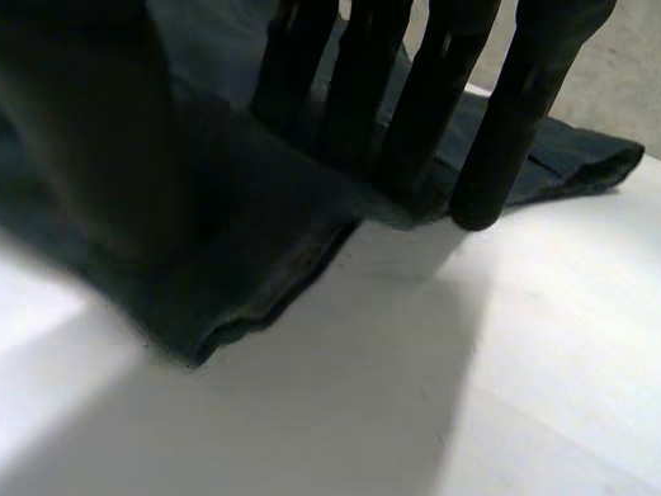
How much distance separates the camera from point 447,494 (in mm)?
121

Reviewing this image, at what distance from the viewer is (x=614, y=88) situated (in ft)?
1.850

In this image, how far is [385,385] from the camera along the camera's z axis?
0.140 meters

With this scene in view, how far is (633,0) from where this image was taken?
20.78 inches

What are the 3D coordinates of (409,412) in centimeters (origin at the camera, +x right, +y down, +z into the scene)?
(2.1, 4.4, 13.6)

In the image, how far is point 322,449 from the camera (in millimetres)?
121

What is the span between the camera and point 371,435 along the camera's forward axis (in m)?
0.127

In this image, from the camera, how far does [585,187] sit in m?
0.312

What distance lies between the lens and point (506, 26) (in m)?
0.577

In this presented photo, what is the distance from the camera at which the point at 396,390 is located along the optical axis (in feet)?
0.459

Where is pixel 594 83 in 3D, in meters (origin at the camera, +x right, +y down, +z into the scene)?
(0.296, -0.186, 0.570)
